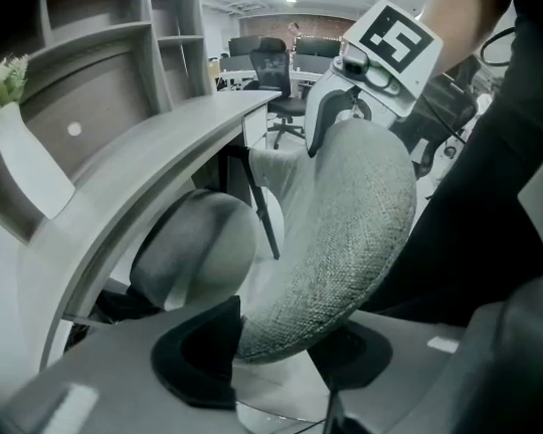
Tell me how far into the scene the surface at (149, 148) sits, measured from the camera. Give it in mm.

251 millimeters

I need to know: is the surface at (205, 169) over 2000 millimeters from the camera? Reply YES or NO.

NO

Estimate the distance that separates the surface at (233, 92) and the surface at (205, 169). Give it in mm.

388 millimeters

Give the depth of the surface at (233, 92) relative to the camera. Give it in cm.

58.9 centimeters

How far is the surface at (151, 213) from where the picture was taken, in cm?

23.9 centimeters

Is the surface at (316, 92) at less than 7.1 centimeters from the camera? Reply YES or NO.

NO

